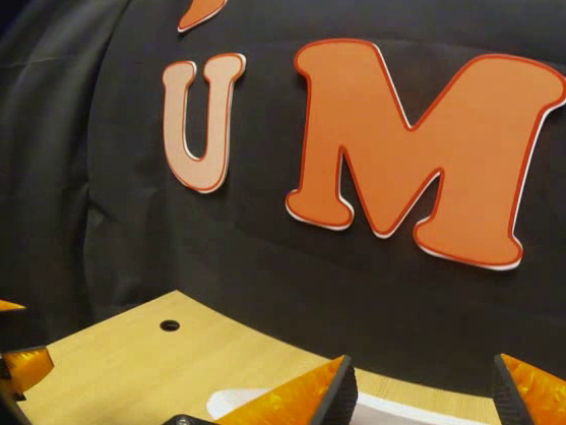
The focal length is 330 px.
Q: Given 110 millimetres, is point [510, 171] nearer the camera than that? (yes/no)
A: No.
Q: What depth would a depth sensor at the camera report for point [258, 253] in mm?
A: ~547 millimetres.
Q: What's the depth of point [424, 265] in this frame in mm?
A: ~366 millimetres.
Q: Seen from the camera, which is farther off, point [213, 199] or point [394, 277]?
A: Point [213, 199].
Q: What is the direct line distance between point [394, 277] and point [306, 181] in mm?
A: ~184 millimetres.
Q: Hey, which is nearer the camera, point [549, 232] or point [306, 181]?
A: Point [549, 232].
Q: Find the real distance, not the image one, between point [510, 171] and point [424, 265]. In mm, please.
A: ~170 millimetres.
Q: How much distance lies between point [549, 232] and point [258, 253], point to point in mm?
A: ~435 millimetres.
